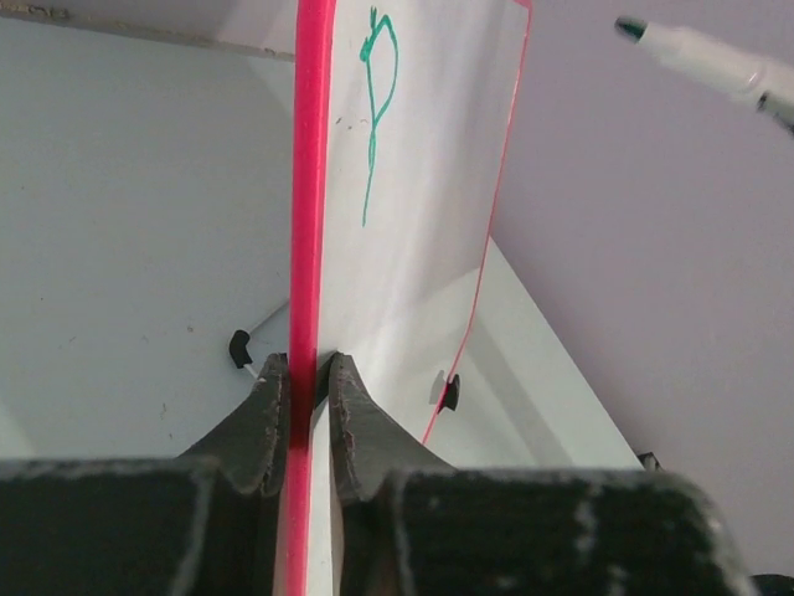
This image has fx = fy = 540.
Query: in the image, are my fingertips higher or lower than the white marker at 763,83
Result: Lower.
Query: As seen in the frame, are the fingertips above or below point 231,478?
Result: Above.
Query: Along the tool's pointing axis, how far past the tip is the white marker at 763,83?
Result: 4.0cm.
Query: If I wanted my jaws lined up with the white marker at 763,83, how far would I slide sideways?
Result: Right by 10.9cm.
